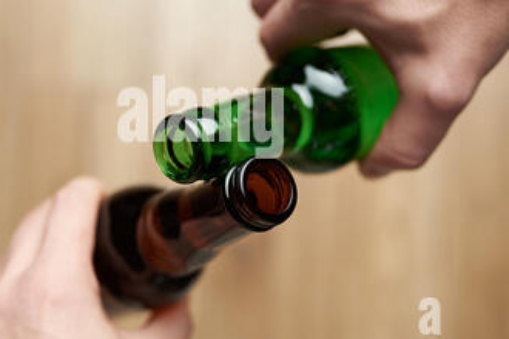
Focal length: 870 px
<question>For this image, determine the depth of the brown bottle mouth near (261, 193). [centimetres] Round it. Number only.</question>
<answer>30</answer>
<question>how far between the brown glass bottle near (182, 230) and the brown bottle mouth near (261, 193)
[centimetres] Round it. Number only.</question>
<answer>6</answer>
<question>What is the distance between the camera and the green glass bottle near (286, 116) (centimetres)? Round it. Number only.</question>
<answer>38</answer>
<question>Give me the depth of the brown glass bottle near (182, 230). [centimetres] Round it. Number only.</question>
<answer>35</answer>
